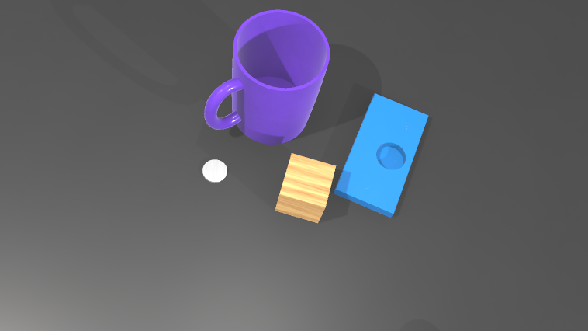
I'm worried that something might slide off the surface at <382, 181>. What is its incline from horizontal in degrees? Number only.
0
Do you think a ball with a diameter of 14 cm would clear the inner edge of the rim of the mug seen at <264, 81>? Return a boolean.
False
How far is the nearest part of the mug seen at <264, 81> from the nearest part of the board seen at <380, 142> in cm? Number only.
4
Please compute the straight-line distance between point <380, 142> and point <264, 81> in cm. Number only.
12
